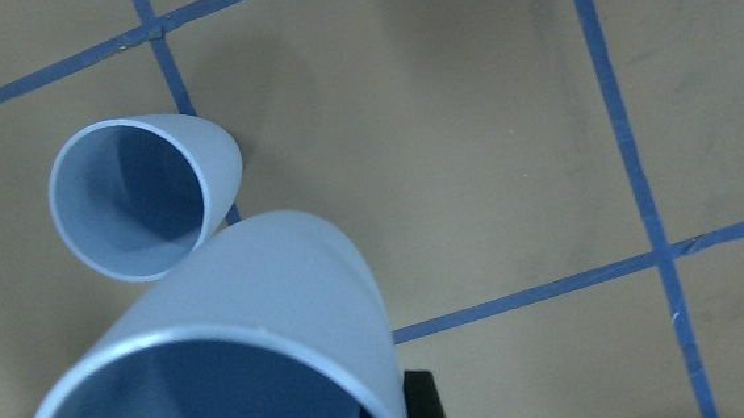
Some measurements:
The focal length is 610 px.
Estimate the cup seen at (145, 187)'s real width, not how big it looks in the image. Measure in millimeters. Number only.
90
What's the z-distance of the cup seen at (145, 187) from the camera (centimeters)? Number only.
36.1
